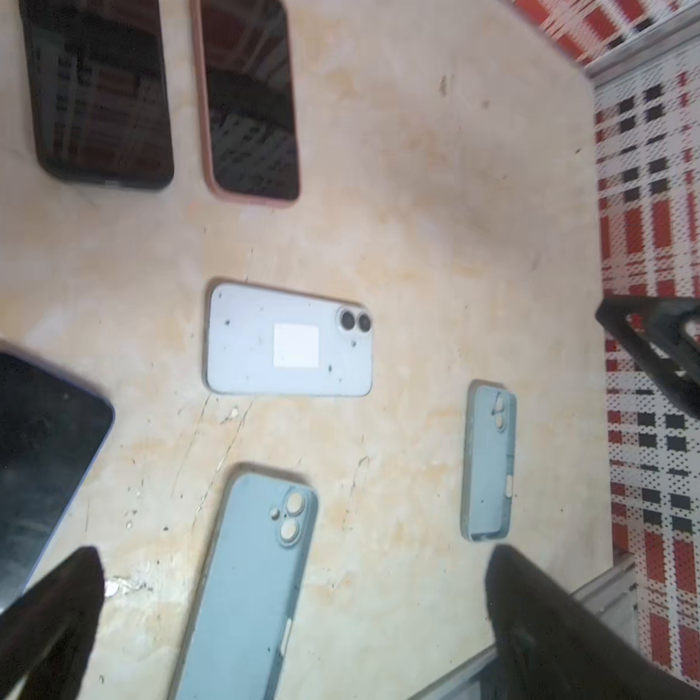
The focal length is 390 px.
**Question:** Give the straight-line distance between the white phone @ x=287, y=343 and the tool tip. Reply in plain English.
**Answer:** Distance from the fingertips to the white phone @ x=287, y=343: 20.5cm.

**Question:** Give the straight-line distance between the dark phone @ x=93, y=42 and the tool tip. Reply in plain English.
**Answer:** Distance from the fingertips to the dark phone @ x=93, y=42: 27.6cm.

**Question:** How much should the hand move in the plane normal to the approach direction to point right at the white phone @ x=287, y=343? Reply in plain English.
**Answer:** You'd move 0.1cm left and 4.2cm down.

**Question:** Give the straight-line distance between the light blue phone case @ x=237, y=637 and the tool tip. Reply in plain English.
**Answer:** Distance from the fingertips to the light blue phone case @ x=237, y=637: 21.8cm.

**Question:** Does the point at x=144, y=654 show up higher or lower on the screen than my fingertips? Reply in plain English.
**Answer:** The point at x=144, y=654 is lower in the picture.

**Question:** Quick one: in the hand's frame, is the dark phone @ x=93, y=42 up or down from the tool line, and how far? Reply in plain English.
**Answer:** Shift 13.2cm up.

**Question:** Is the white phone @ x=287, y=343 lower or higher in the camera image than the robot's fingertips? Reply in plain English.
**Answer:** In the camera image, the white phone @ x=287, y=343 appears higher than the robot's fingertips.

